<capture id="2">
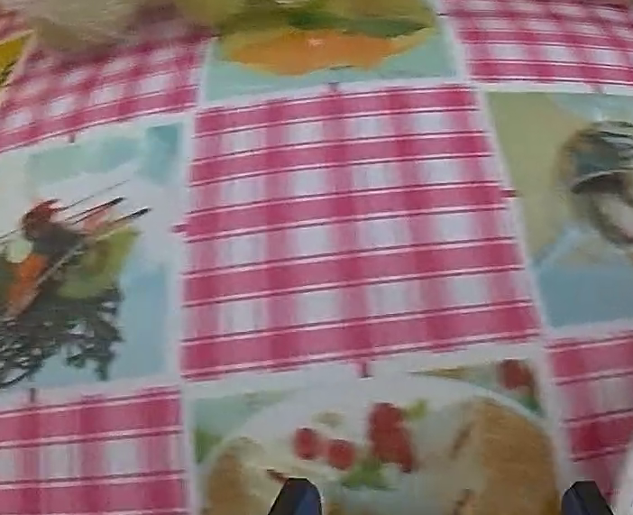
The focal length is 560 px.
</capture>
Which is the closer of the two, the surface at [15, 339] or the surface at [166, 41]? the surface at [15, 339]
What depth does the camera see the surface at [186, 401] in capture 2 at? ~174 mm
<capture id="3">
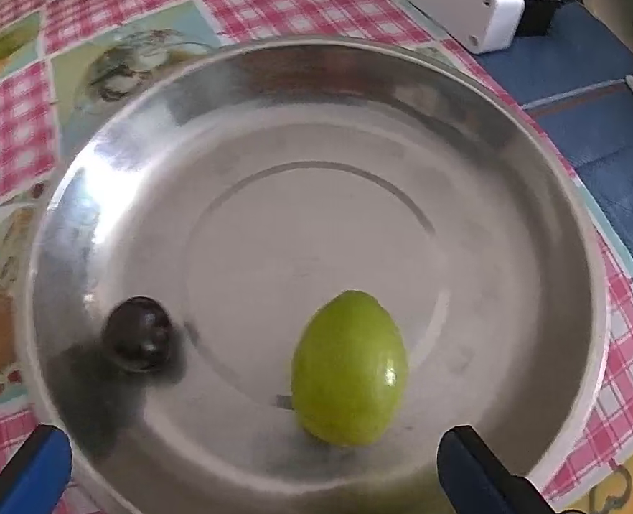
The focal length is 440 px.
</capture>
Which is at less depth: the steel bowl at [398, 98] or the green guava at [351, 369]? the green guava
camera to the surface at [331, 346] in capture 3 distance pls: ~133 mm
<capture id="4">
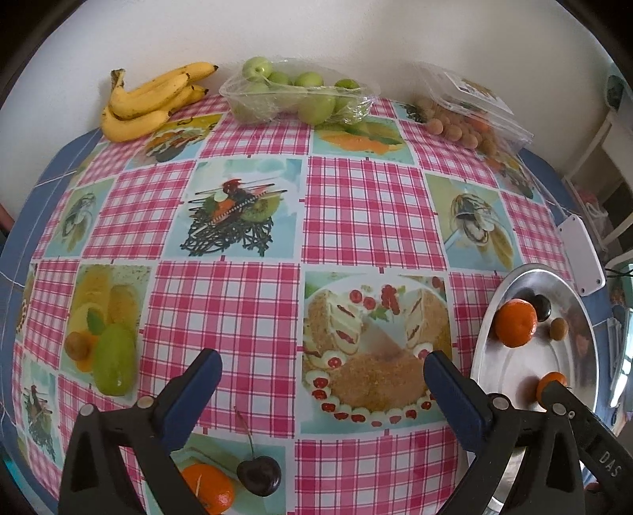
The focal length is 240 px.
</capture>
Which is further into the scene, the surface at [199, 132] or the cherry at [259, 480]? the surface at [199, 132]
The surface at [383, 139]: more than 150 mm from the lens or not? yes
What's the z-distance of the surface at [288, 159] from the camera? ~222 mm
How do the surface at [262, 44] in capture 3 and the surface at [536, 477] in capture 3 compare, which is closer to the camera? the surface at [536, 477] in capture 3
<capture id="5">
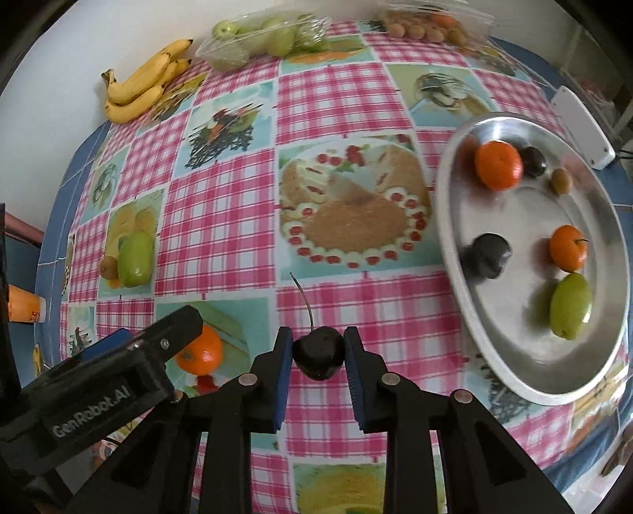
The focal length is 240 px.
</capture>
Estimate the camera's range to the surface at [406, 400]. ~65 mm
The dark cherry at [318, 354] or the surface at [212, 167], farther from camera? the surface at [212, 167]
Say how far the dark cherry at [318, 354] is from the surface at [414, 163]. ~154 mm
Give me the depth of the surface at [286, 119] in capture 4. ~246 mm
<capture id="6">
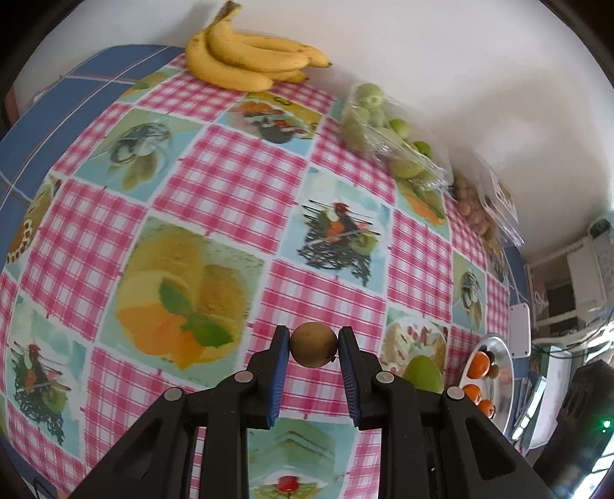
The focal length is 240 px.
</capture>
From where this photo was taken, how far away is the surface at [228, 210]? ~195 mm
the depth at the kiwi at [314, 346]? ~110 mm
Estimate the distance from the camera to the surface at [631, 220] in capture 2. ~195 mm
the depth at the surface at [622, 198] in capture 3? ~204 mm
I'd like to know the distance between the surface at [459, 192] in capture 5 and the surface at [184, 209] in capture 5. ~230 mm
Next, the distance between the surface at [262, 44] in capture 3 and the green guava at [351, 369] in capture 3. ~161 mm
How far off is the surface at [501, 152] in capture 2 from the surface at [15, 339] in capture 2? ~206 mm
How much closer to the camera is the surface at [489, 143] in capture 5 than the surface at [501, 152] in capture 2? 90 mm
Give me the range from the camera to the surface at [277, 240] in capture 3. ~188 mm
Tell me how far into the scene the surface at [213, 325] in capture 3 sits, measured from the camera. ~170 mm
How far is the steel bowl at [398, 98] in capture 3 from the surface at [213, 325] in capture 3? ~140 mm
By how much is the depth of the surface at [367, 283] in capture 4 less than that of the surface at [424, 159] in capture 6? 89 mm
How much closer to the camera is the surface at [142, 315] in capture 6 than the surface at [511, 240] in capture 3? 39 mm
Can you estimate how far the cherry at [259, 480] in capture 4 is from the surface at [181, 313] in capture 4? ~127 mm
